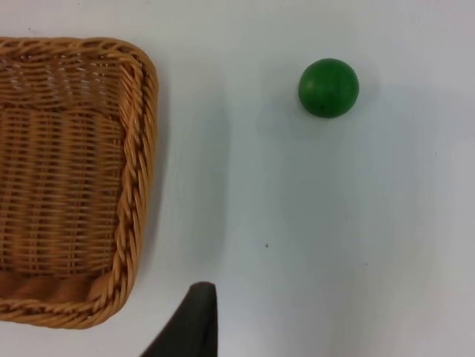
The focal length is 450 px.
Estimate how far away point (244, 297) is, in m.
0.332
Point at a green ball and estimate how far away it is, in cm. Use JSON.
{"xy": [327, 88], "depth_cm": 33.1}
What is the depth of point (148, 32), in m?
0.385
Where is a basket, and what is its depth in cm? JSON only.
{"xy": [137, 186], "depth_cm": 29.2}
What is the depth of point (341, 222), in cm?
34.1
